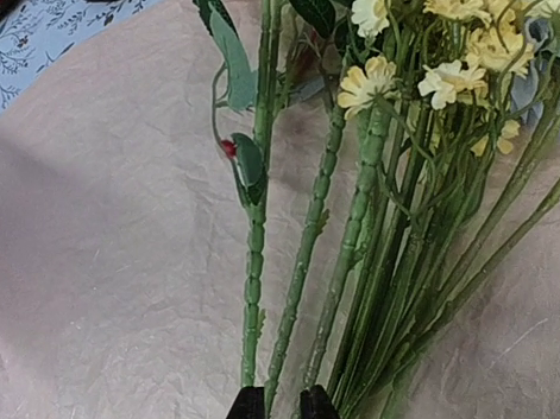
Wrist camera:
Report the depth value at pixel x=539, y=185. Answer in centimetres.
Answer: Approx. 14.2 centimetres
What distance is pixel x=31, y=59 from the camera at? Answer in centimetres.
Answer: Approx. 27.0 centimetres
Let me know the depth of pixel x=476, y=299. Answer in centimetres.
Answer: Approx. 13.5 centimetres
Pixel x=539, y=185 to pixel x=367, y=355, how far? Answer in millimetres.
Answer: Approx. 97 millimetres
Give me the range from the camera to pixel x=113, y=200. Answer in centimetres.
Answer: Approx. 19.6 centimetres
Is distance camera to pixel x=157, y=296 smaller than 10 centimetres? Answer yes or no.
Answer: No
